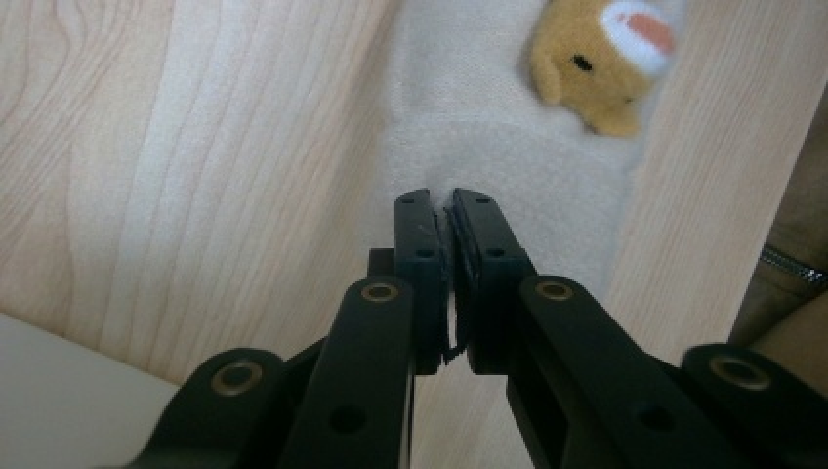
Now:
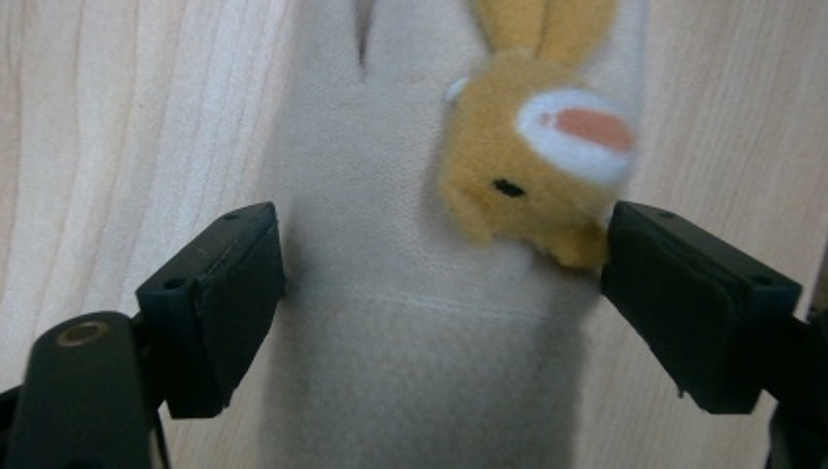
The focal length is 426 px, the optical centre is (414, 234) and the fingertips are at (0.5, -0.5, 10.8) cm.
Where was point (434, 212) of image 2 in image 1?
[526, 72]
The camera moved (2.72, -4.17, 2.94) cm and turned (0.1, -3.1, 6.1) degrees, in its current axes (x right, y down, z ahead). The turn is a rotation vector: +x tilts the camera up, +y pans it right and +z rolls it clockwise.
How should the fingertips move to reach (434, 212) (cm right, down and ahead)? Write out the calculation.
Same point in image 1: (526, 72)
Lens distortion: small
Without the rotation = (526, 72) rotated by (-0.1, 3.1, -6.1) degrees = (533, 58)
Parallax in y = 58 - 212 = -154 px
Pixels from centre = 58 - 234 = -176 px
Depth = (focal length · move down - pixels from centre · move ahead) / parallax = (426 · (-4.17) - (-176) · 2.94) / (-154) = (-1776.42 - (-517.44)) / (-154) = -1258.98 / (-154) = 8.2 cm
Right of the camera = (x - centre x) · depth / focal length = (434 - 414) · 8.2 / 426 = 0.4 cm
Down from the camera = (y - centre y) · depth / focal length = (212 - 234) · 8.2 / 426 = -0.4 cm
Offset = (right, down, depth) - fingertips = (0.4, -0.4, 8.2) - (0.5, -0.5, 10.8) = (-0.1, 0.1, -2.6) cm
Between the fingers? yes
